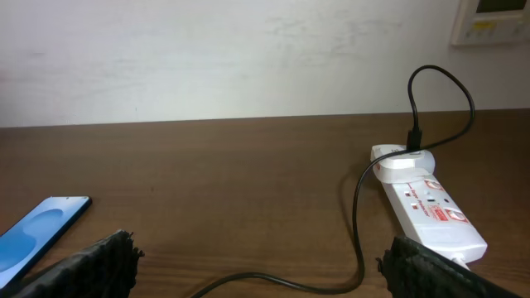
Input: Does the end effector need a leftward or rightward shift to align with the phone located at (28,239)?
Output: Left.
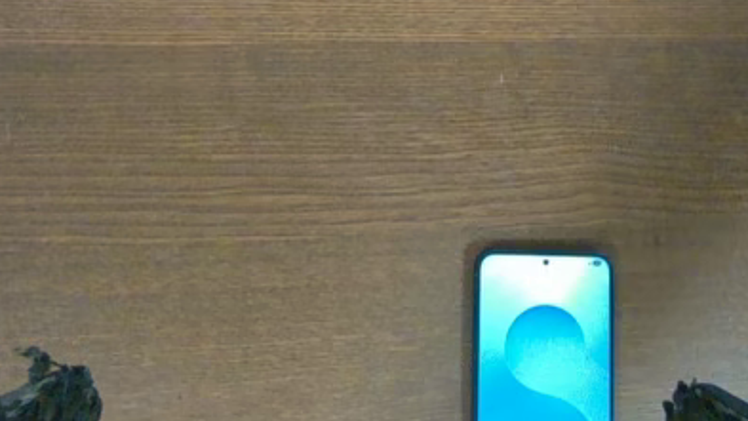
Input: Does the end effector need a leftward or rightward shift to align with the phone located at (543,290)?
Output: Right.
